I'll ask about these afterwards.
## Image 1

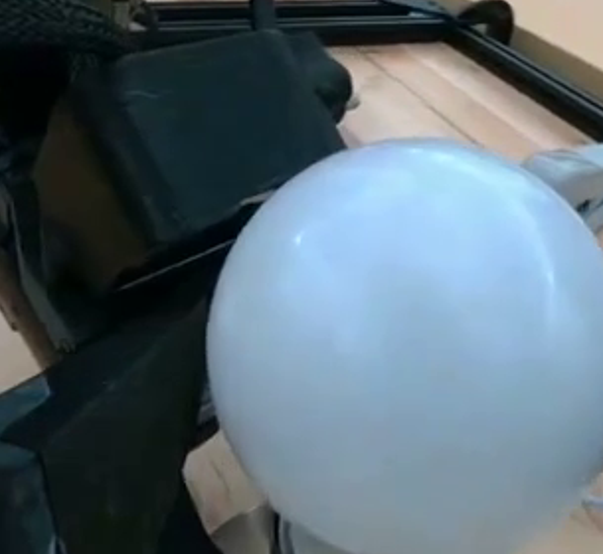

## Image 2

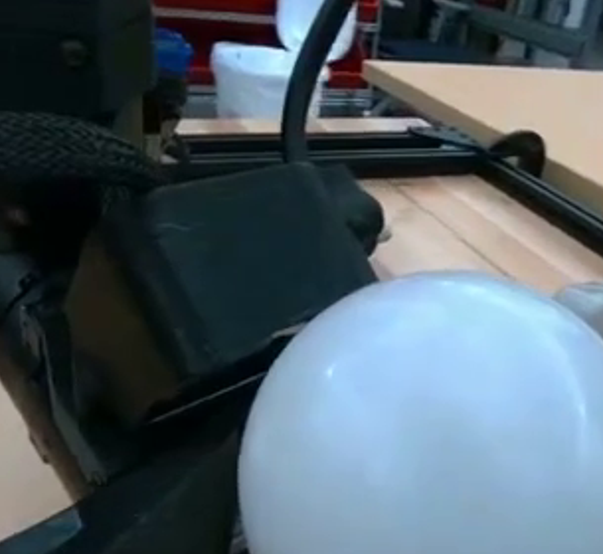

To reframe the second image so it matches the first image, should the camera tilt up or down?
down

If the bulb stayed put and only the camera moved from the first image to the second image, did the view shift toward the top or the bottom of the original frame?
the top

